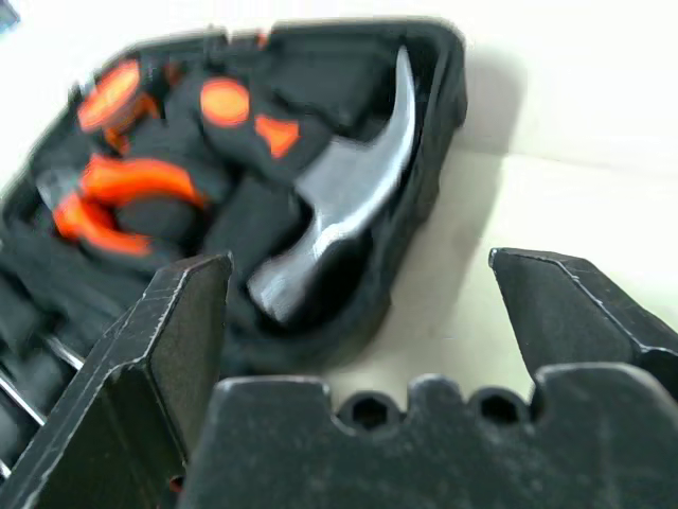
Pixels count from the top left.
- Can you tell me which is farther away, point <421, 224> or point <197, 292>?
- Point <421, 224>
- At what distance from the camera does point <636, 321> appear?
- 2.4 in
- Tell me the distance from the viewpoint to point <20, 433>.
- 6.1 in
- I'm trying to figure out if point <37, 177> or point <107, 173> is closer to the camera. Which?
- Point <107, 173>
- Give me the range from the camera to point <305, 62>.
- 7.2 in
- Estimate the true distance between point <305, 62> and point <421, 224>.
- 3.7 in
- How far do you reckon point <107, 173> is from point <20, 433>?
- 4.5 in
